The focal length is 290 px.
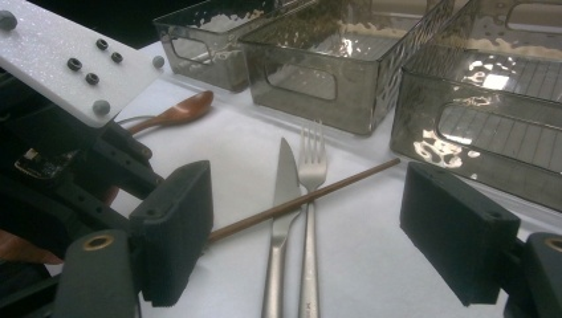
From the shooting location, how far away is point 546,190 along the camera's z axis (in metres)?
0.187

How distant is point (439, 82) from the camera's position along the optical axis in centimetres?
19.1

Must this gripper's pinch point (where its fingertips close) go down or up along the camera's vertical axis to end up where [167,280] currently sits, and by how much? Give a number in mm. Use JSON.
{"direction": "down", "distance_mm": 22}

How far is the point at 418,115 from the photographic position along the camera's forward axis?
0.217 m

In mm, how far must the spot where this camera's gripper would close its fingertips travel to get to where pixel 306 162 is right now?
147

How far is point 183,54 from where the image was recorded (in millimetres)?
401

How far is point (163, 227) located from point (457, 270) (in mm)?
74

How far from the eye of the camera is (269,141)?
0.952 feet

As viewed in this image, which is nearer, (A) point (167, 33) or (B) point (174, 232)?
(B) point (174, 232)

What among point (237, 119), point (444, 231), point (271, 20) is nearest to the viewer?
point (444, 231)

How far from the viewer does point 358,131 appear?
274mm

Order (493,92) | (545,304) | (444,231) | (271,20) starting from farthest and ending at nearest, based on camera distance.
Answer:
(271,20) > (493,92) > (444,231) > (545,304)

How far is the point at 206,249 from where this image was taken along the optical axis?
8.01 inches

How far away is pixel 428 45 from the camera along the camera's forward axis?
0.778ft

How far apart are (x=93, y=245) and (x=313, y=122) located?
26.1cm

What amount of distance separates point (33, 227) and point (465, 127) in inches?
12.62

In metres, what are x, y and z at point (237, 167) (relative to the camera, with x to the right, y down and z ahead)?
(-0.039, 0.008, 0.266)

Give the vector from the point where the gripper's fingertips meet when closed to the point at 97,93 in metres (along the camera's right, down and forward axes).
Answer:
(-0.083, -0.033, 0.004)

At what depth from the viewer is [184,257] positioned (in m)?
0.074

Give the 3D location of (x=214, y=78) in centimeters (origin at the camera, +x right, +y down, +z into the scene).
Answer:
(-8.9, -10.7, 38.4)

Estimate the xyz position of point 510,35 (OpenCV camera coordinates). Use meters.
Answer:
(0.289, -0.156, 0.358)

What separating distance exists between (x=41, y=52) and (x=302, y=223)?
0.173m

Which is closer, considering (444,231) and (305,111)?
(444,231)

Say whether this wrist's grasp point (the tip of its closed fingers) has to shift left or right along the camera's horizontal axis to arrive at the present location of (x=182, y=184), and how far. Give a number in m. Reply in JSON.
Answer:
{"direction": "left", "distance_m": 0.036}

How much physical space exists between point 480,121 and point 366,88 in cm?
12.3

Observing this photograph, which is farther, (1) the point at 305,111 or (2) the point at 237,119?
(2) the point at 237,119

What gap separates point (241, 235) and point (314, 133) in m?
0.121
